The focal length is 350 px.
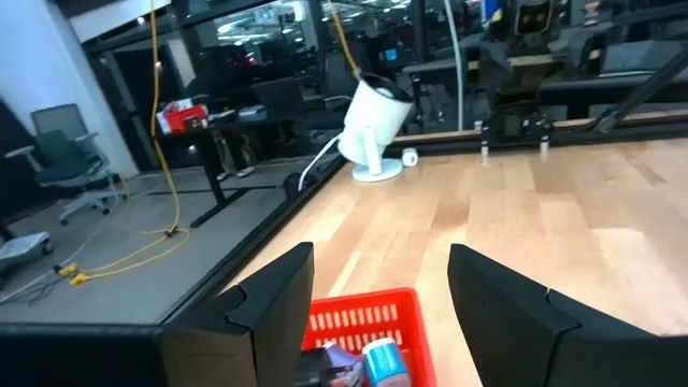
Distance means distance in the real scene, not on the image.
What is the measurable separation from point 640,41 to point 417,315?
4.069 ft

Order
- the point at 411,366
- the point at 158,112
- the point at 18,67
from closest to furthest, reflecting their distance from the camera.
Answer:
the point at 411,366
the point at 158,112
the point at 18,67

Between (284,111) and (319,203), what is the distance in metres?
1.852

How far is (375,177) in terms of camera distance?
2.258ft

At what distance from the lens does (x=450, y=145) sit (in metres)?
0.756

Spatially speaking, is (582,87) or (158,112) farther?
(158,112)

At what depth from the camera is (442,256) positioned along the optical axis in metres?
0.423

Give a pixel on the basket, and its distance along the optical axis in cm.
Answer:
(366, 320), 29.8 cm

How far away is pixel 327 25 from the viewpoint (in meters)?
3.212

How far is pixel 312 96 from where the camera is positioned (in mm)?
2331

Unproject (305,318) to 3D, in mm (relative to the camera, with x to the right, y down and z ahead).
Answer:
(-11, 33, 94)

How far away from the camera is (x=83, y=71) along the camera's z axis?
12.775 ft

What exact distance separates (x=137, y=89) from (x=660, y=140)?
4687mm

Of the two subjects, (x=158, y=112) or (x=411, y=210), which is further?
(x=158, y=112)

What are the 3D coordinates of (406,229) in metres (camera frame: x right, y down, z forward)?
(0.086, 0.046, 0.500)

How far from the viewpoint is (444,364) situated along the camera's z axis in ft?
0.941

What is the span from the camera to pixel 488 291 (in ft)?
0.264

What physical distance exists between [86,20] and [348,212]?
4620 mm
